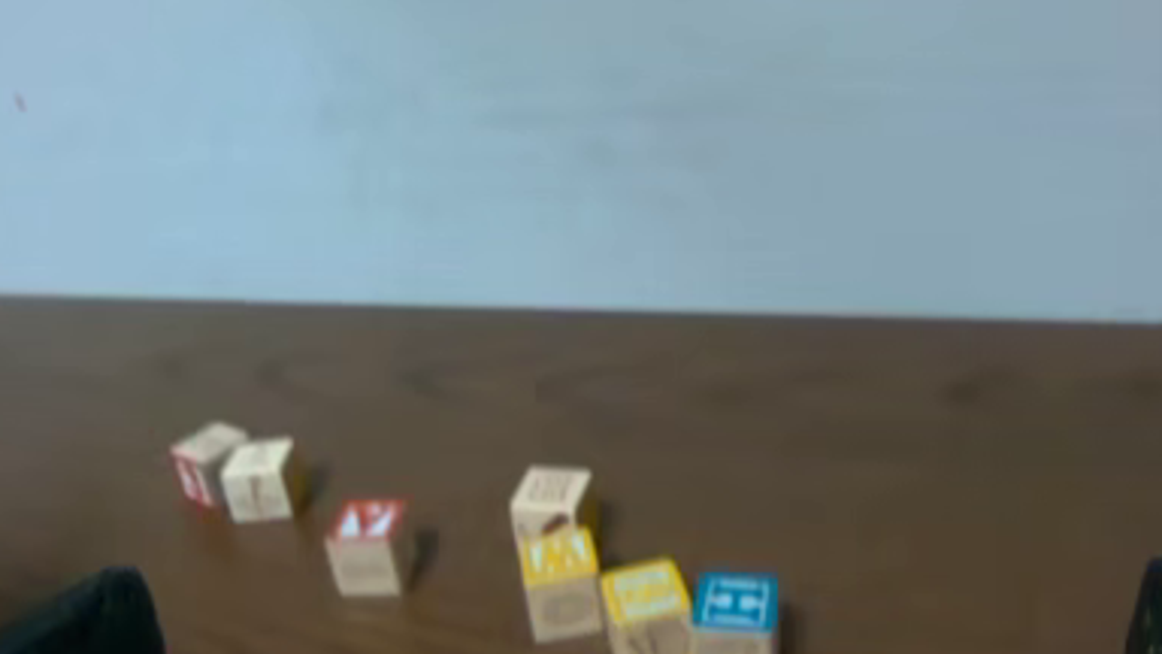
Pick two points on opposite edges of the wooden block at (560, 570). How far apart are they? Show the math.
Real span ≈ 4.1 cm
Opposite edges: (554, 533), (571, 637)
Span in the image = √((571 - 554)² + (637 - 533)²) = 105 px
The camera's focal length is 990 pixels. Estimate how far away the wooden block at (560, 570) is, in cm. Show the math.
Distance = focal length × real span / span in the image = 990 × 4.1 / 105 = 38.7 cm
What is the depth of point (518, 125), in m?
0.639
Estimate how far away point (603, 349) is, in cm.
62.6
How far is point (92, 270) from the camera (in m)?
0.806
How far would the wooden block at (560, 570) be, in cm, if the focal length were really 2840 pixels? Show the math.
Distance = focal length × real span / span in the image = 2840 × 4.1 / 105 = 110.9 cm
